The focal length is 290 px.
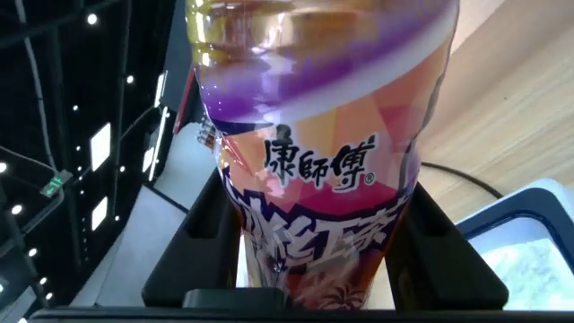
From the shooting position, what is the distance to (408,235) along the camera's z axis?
0.082 m

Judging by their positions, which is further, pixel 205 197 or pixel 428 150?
pixel 428 150

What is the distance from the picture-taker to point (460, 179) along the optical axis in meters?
0.298

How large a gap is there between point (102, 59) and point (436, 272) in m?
3.517

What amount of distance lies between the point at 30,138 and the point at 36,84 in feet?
1.658

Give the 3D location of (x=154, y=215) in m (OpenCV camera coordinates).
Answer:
(-0.305, 0.129, 0.679)

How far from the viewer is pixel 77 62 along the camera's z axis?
2667 mm

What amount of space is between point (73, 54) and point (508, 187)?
10.759 ft

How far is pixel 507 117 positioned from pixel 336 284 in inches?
11.28

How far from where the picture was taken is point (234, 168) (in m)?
0.075

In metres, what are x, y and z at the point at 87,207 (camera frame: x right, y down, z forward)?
(-2.419, 0.581, 3.552)

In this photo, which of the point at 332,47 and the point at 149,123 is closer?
the point at 332,47

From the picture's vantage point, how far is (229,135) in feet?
0.229

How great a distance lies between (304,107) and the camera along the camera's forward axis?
59 millimetres

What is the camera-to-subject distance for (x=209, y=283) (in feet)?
0.224

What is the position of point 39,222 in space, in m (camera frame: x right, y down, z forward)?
(-2.528, 0.638, 2.989)

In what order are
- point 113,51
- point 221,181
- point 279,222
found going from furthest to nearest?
point 113,51, point 221,181, point 279,222

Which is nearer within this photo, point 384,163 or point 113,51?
point 384,163

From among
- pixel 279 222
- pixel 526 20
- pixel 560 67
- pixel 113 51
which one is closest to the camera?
pixel 279 222

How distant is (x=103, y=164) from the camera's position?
3515 mm

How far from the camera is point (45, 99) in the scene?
2533mm

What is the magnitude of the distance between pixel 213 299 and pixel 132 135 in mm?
4190
